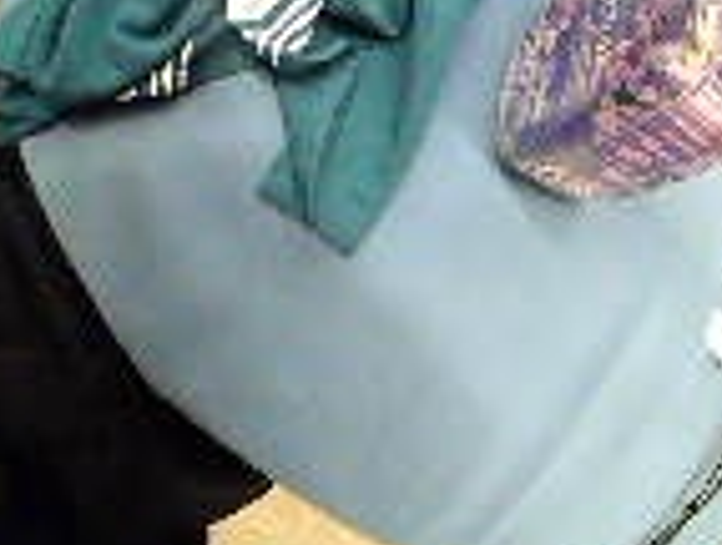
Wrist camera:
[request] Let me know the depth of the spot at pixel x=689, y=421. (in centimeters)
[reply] 19.6 centimeters from the camera.
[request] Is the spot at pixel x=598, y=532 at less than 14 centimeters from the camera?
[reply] no
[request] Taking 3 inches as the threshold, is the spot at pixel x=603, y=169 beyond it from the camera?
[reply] yes
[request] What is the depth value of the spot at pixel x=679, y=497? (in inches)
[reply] 8.0 inches from the camera.
